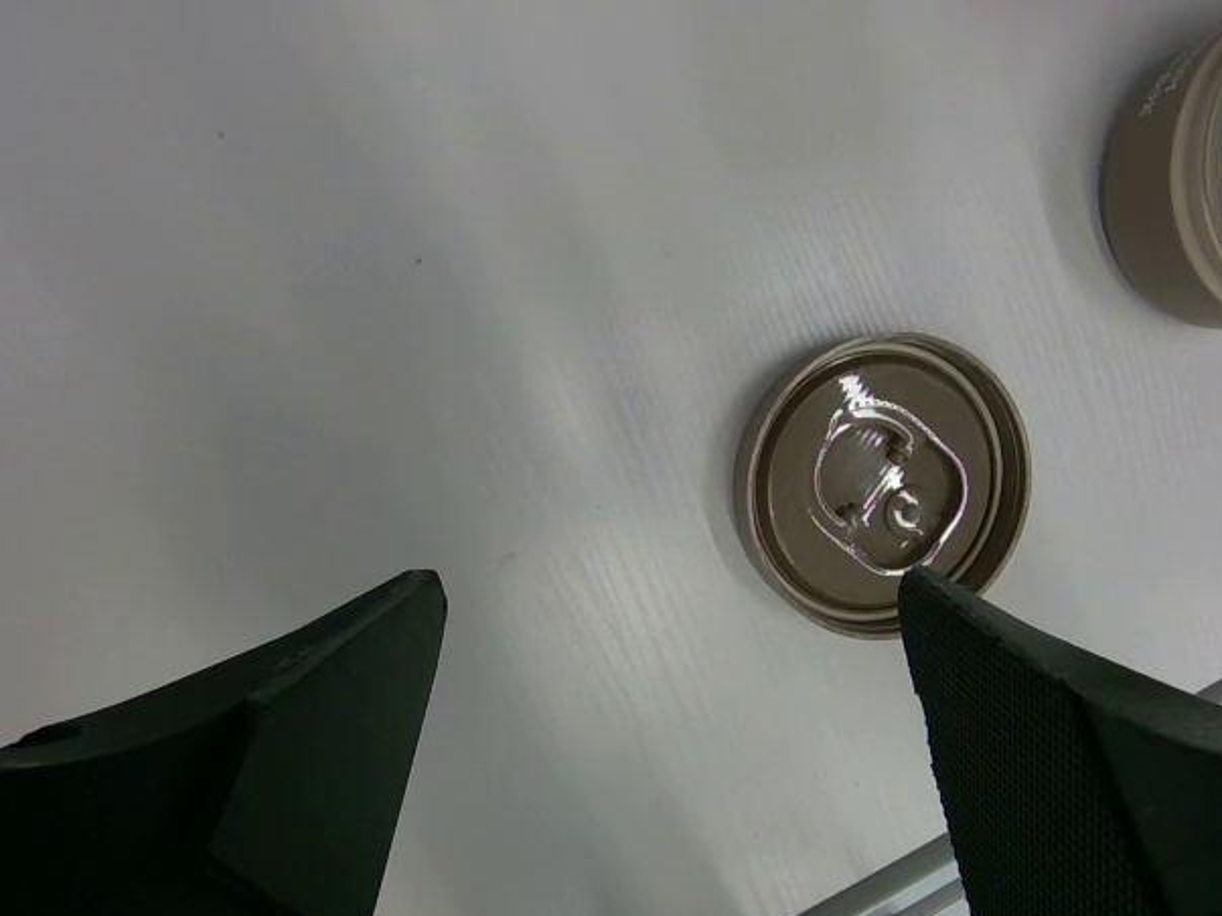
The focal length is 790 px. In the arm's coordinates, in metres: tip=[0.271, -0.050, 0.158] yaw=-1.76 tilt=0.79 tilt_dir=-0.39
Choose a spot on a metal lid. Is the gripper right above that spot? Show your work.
Metal lid: at (884, 465)
Spot straight below the gripper: (591, 504)
Offset right in the picture ≈ 0.113 m
Offset up in the picture ≈ 0.011 m
Picture right, in the arm's axes = (cos(yaw), sin(yaw)) = (cos(-1.76), sin(-1.76)) = (-0.188, -0.982)
Picture up, in the arm's axes = (-sin(yaw), cos(yaw)) = (0.982, -0.188)
Move = offset right · picture right + offset up · picture up = 0.113 · (-0.188, -0.982) + 0.011 · (0.982, -0.188) = (-0.010, -0.113) m
New position = tip + move = (0.271, -0.050) + (-0.010, -0.113) = (0.261, -0.163) m
Distance to move = √((-0.010)² + (-0.113)²) = 0.113 m
Lined up (within 0.02 m)? 0.113 ≥ 0.02, so no
